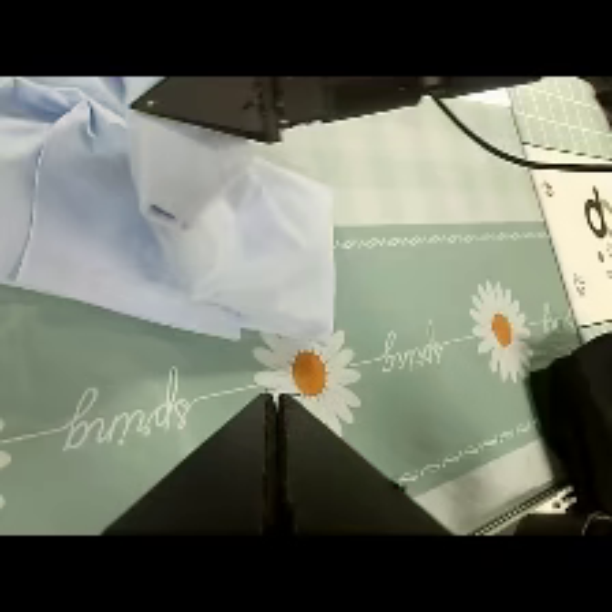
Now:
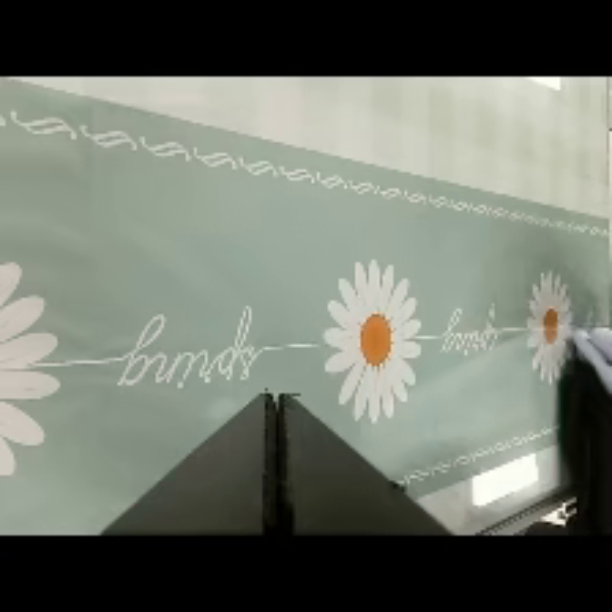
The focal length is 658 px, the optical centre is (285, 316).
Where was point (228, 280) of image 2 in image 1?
[150, 347]
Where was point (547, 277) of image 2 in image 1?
[486, 286]
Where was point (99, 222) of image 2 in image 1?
[24, 323]
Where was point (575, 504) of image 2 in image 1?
[572, 492]
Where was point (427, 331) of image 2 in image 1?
[363, 357]
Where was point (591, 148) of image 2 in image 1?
[505, 164]
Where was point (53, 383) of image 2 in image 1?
[5, 457]
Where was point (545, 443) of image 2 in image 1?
[524, 440]
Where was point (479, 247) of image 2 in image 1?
[402, 274]
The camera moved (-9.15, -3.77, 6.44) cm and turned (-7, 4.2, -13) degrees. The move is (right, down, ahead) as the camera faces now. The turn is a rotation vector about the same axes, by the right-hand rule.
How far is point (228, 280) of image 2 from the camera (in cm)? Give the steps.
Same point in image 1: (150, 347)
Lens distortion: small
Without the rotation = (150, 347) rotated by (7, -4.2, 13) degrees = (104, 229)
Shift in x = 104 - 228 = -124 px
Pixels from centre = 104 - 285 = -181 px
Depth = (focal length * move right - pixels from centre * move ahead) / shift = (658 * (-9.15) - (-181) * 6.44) / (-124) = (-6020.7 - (-1165.64)) / (-124) = -4855.06 / (-124) = 39.2 cm
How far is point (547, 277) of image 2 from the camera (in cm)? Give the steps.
Same point in image 1: (486, 286)
Lens distortion: small
Without the rotation = (486, 286) rotated by (7, -4.2, 13) degrees = (447, 247)
Shift in x = 447 - 547 = -100 px
Pixels from centre = 447 - 285 = 162 px
Depth = (focal length * move right - pixels from centre * move ahead) / shift = (658 * (-9.15) - 162 * 6.44) / (-100) = (-6020.7 - 1043.28) / (-100) = -7063.98 / (-100) = 70.6 cm
